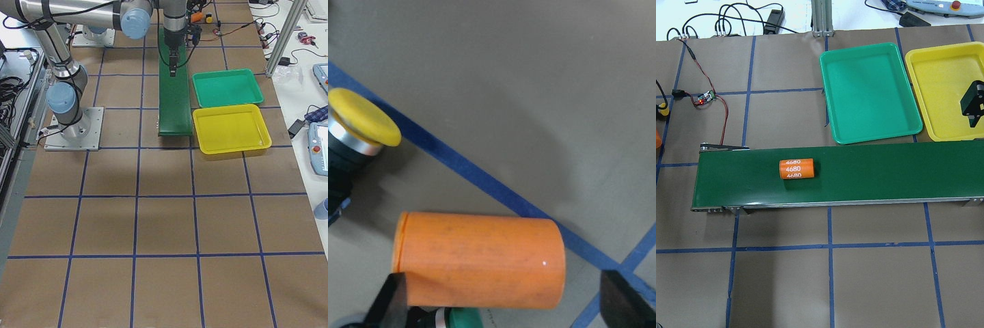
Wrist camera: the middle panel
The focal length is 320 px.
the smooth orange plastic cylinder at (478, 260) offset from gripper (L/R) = 11mm to the left
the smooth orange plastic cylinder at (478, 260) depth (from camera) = 147mm
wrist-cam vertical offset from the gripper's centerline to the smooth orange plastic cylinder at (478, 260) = 15mm up
